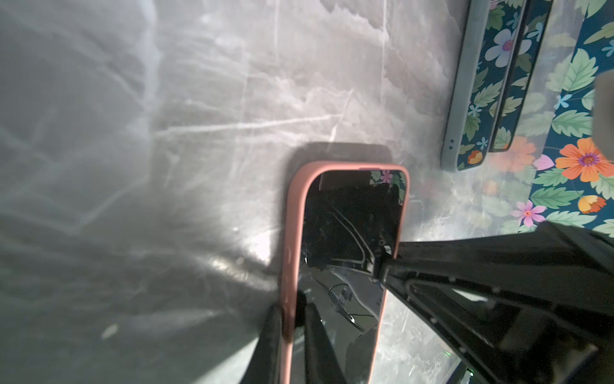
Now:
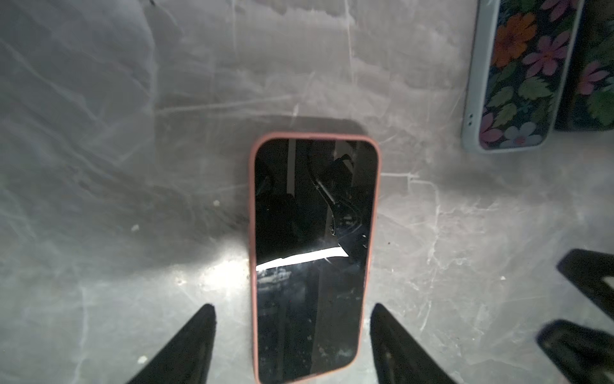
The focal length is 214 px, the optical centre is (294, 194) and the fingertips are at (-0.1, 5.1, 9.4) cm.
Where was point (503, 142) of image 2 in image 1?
[468, 163]
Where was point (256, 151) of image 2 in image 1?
[308, 187]
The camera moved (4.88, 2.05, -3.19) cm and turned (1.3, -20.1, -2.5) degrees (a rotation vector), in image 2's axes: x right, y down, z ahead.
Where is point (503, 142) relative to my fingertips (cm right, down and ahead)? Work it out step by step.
In image 1: (468, 163)
Lens distortion: small
Without the rotation = (468, 163) rotated by (-1.3, 20.1, 2.5) degrees = (654, 167)
Disparity in x = 654 - 503 = 151 px
Pixels from centre = 654 - 294 = 360 px
Depth = (focal length · move right - pixels from centre · move ahead) / disparity = (214 · 4.88 - 360 · (-3.19)) / 151 = (1044.32 - (-1148.4)) / 151 = 2192.72 / 151 = 14.5 cm
Right of the camera ≈ 14.3 cm
Down from the camera ≈ -3.3 cm
Offset = (right, down, depth) - fingertips = (14.3, -3.3, 14.5) - (-0.1, 5.1, 9.4) = (14.4, -8.4, 5.1) cm
Would the fingertips close on that exact spot? no
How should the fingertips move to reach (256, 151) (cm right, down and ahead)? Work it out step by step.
In image 1: (308, 187)
Lens distortion: small
Without the rotation = (308, 187) rotated by (-1.3, 20.1, 2.5) degrees = (389, 194)
Disparity in x = 389 - 256 = 133 px
Pixels from centre = 389 - 294 = 95 px
Depth = (focal length · move right - pixels from centre · move ahead) / disparity = (214 · 4.88 - 95 · (-3.19)) / 133 = (1044.32 - (-303.05)) / 133 = 1347.37 / 133 = 10.1 cm
Right of the camera = (x - centre x) · depth / focal length = (256 - 294) · 10.1 / 214 = -1.8 cm
Down from the camera = (y - centre y) · depth / focal length = (151 - 194) · 10.1 / 214 = -2.0 cm
Offset = (right, down, depth) - fingertips = (-1.8, -2.0, 10.1) - (-0.1, 5.1, 9.4) = (-1.7, -7.1, 0.7) cm
Would the fingertips close on that exact spot? no
